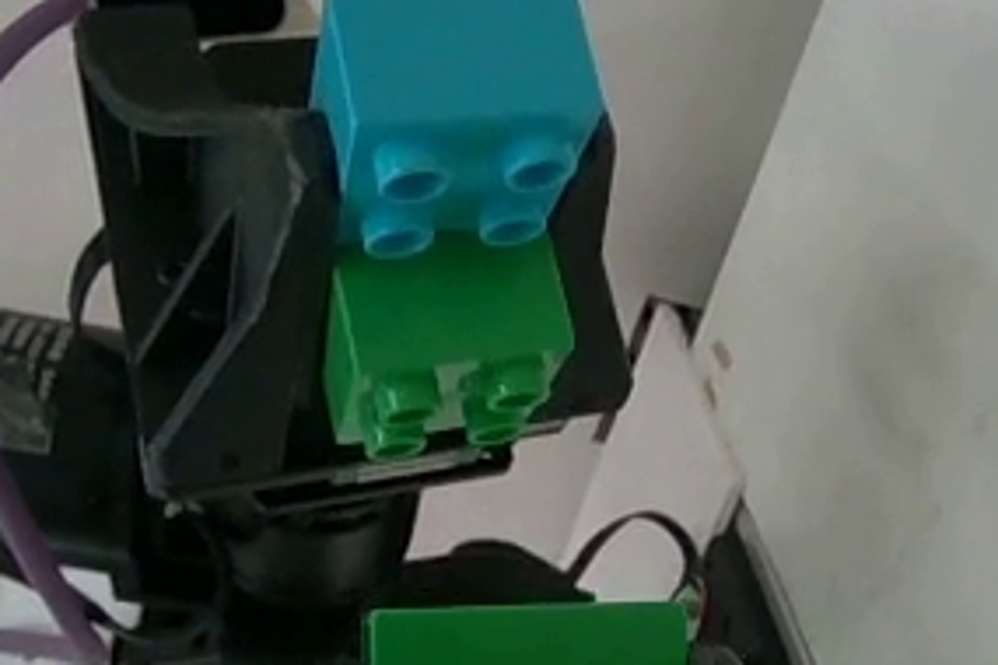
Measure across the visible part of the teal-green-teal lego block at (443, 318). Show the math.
True span ≈ 2.8 cm
Endpoints: (434, 244), (458, 428)
Span in pixels = sqrt((458 - 434)^2 + (428 - 244)^2) = 186 px
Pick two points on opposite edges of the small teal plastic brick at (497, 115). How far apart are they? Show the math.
True span ≈ 3.3 cm
Endpoints: (332, 124), (604, 110)
Span in pixels = sqrt((604 - 332)^2 + (124 - 110)^2) = 272 px
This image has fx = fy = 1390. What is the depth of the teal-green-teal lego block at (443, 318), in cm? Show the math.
Depth = focal length * true span / span in pixels = 1390 * 2.8 / 186 = 20.9 cm
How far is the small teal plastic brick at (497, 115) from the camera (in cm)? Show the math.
Depth = focal length * true span / span in pixels = 1390 * 3.3 / 272 = 16.9 cm
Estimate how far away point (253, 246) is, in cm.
20.0
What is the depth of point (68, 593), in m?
0.345
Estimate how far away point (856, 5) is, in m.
0.574
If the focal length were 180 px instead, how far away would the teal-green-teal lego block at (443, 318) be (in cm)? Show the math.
Depth = focal length * true span / span in pixels = 180 * 2.8 / 186 = 2.7 cm
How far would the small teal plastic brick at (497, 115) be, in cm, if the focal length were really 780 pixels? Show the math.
Depth = focal length * true span / span in pixels = 780 * 3.3 / 272 = 9.5 cm
